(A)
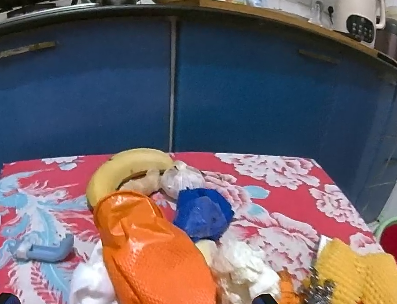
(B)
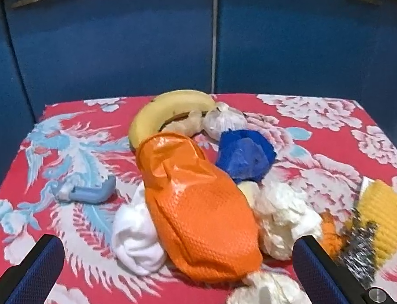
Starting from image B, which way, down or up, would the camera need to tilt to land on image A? up
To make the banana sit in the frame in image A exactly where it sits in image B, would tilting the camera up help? no
